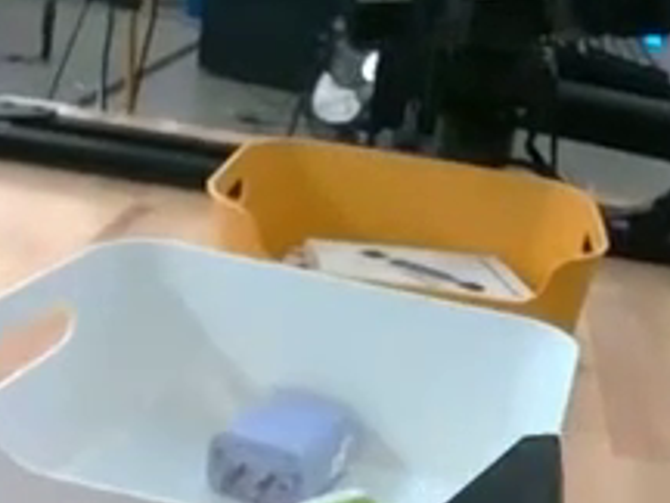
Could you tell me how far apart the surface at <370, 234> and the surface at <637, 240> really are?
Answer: 22.2 cm.
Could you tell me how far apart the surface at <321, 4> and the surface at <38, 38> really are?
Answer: 346.6 cm.
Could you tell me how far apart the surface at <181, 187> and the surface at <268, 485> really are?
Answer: 40.2 cm.
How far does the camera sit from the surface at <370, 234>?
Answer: 63.6 cm.
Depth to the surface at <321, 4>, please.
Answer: 107.6 cm.
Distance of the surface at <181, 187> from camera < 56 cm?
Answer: No.
